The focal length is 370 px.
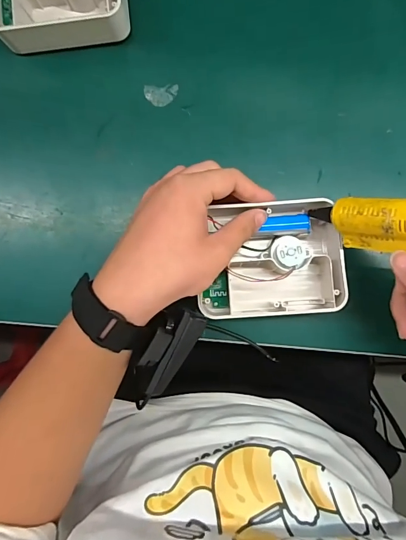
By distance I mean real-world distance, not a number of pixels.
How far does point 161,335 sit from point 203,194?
0.361 ft

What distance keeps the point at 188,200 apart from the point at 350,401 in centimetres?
42.2

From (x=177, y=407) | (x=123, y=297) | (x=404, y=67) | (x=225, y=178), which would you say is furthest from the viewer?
(x=177, y=407)

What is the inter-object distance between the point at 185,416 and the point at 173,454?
0.144ft

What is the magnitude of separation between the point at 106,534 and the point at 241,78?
16.58 inches

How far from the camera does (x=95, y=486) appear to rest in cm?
42.8

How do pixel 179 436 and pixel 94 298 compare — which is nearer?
pixel 94 298

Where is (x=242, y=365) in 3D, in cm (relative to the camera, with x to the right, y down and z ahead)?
(6.5, 15.2, 60.4)

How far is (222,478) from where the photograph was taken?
1.162 feet

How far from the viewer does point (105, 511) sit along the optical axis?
0.337m

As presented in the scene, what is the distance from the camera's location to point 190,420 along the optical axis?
1.383 ft

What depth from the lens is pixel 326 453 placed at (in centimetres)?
38.7

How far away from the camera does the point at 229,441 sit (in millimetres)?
388

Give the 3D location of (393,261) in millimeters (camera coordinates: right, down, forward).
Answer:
(139, -7, 264)

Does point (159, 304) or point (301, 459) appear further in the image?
point (301, 459)

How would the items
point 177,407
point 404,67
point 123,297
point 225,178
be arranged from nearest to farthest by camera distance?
1. point 123,297
2. point 225,178
3. point 404,67
4. point 177,407

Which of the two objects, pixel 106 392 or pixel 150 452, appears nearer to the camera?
pixel 106 392

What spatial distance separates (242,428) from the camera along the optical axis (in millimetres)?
396

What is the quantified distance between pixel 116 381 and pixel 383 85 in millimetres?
376

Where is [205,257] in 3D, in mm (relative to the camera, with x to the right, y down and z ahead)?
(2, -10, 273)

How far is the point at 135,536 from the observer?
0.983 feet

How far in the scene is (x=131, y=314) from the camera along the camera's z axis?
0.259 metres

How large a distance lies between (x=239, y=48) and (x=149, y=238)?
0.239m
